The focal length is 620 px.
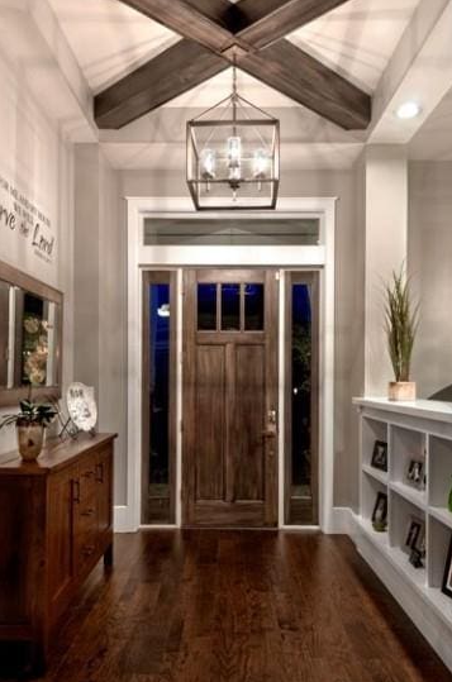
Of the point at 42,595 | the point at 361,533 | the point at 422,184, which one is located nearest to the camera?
the point at 42,595

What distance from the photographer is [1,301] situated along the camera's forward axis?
3347mm

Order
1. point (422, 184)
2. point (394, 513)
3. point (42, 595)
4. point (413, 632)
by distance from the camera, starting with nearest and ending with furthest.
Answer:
point (42, 595), point (413, 632), point (394, 513), point (422, 184)

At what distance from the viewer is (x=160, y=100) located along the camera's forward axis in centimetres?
448

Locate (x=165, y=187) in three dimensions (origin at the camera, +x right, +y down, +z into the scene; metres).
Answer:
(-0.51, -1.29, 5.32)

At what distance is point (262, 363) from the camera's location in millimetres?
5315

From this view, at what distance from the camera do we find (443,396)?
4370 mm

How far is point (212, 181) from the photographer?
11.1 ft

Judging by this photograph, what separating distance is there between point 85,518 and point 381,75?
3.54 meters

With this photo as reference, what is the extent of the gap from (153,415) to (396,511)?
2307mm

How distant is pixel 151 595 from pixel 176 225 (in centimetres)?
310

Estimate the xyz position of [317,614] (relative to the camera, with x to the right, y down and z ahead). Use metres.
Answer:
(0.50, 1.50, 3.30)

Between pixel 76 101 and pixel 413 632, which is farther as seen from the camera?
pixel 76 101

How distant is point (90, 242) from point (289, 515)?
2817 mm

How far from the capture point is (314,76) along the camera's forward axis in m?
4.41

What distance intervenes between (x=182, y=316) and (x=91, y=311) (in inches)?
32.6

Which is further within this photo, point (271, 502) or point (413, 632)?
point (271, 502)

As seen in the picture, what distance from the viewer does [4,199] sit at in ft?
11.5

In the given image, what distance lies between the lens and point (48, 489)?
2693 millimetres

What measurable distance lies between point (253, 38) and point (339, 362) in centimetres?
258

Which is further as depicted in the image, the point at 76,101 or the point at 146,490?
the point at 146,490

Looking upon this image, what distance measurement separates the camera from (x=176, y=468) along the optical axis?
207 inches

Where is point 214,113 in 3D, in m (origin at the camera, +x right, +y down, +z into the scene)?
(-0.09, -1.77, 4.97)
